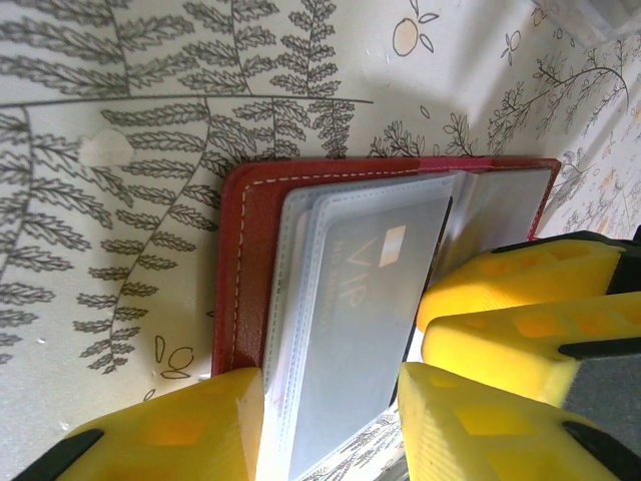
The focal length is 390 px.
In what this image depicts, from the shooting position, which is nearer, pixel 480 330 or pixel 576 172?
pixel 480 330

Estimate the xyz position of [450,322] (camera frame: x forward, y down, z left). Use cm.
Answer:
(10.9, 2.3, -3.5)

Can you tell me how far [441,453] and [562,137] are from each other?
0.551 feet

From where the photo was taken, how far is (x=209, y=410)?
0.070 metres

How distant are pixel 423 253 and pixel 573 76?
0.108m

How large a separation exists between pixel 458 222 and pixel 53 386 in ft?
0.374

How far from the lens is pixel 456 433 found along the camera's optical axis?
6.1 centimetres

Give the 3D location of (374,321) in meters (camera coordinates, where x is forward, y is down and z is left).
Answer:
(0.113, 0.023, -0.015)

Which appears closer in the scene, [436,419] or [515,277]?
[436,419]

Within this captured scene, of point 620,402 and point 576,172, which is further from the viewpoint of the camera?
point 576,172

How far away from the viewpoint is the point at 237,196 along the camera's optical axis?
71mm

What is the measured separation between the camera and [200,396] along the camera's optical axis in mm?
75

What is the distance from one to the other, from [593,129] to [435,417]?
202 millimetres

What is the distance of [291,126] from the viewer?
79mm

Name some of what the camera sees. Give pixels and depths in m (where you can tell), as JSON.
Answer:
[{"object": "grey VIP card", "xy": [371, 291], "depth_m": 0.106}, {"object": "clear pockets", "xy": [300, 331]}]

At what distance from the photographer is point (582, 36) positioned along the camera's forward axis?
0.145 m

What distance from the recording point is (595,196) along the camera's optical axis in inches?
10.21

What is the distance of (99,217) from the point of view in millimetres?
62
